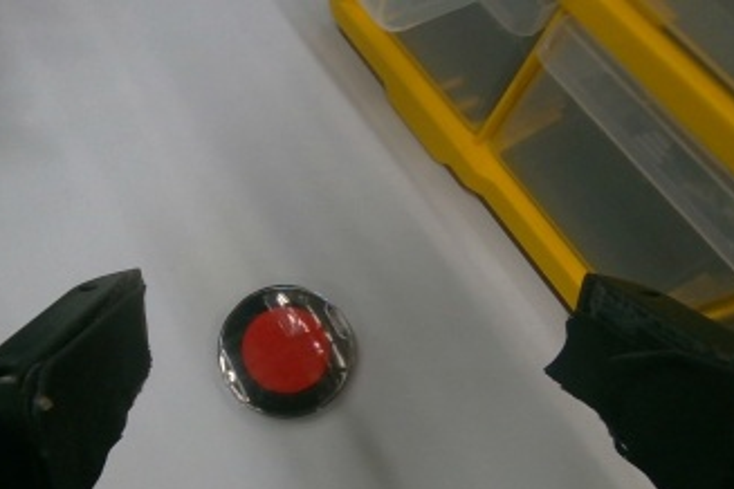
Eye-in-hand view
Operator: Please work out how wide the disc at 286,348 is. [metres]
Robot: 0.060
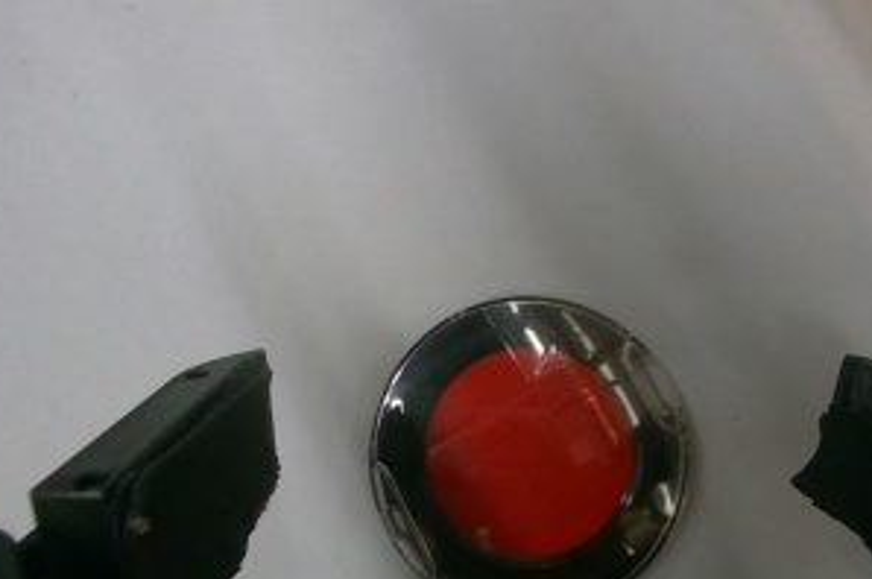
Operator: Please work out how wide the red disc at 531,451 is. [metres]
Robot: 0.040
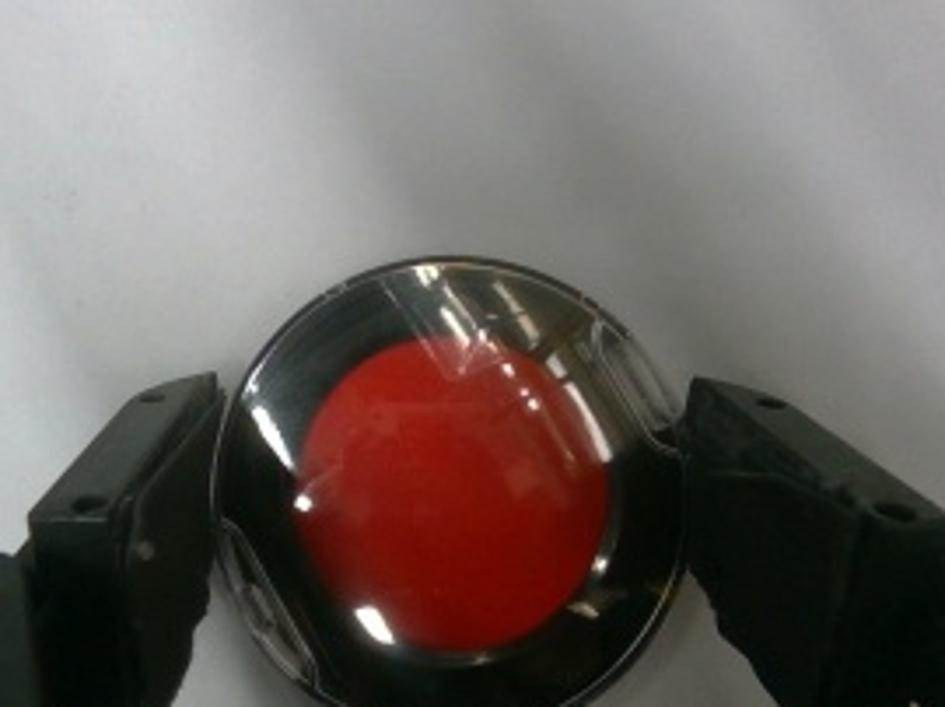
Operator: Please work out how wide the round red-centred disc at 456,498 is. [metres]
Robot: 0.032
